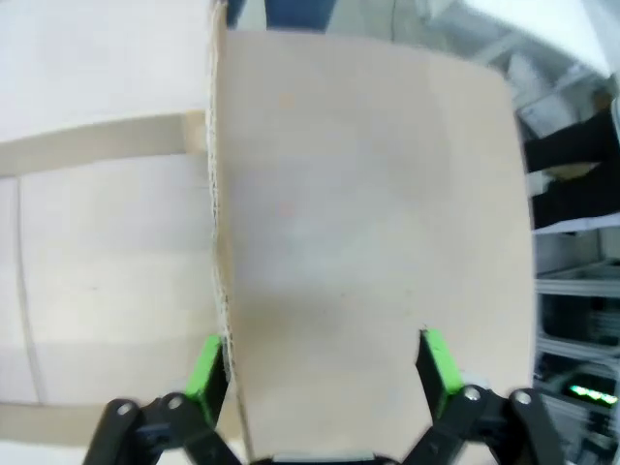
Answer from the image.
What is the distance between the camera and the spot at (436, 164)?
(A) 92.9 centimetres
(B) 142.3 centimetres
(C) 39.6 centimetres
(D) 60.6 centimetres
C
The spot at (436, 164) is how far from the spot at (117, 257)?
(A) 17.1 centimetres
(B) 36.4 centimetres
B
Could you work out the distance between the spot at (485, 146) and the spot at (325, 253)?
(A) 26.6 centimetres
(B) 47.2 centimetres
A
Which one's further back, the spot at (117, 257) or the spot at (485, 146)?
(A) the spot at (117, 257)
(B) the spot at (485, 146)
B
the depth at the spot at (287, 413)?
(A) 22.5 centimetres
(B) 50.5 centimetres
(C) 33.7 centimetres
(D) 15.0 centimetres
C
